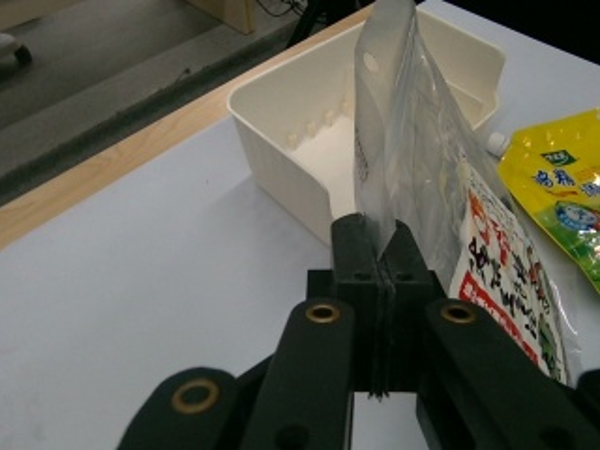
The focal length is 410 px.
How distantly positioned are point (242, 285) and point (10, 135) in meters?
1.356

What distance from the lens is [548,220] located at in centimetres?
33.1

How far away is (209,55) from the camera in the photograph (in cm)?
155.2

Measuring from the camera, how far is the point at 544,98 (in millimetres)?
452

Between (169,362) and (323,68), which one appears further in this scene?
(323,68)

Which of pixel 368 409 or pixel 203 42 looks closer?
pixel 368 409

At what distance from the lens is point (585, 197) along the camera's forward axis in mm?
352

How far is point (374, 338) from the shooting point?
0.081 metres

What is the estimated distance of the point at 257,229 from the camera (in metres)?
0.358

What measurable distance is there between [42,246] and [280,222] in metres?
0.201

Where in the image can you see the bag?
(415,160)

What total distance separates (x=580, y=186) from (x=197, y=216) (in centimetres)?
35.5

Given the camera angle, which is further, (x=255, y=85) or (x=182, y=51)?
(x=182, y=51)

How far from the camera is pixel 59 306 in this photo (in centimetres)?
32.2

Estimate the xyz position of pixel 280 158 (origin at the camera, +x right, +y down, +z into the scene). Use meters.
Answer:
(-0.014, -0.048, 0.294)

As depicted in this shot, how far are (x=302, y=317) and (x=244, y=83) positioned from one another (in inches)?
11.39

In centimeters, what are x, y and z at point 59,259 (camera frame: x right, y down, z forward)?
(-19.8, 2.9, 34.6)

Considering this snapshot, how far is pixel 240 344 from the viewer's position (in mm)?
299
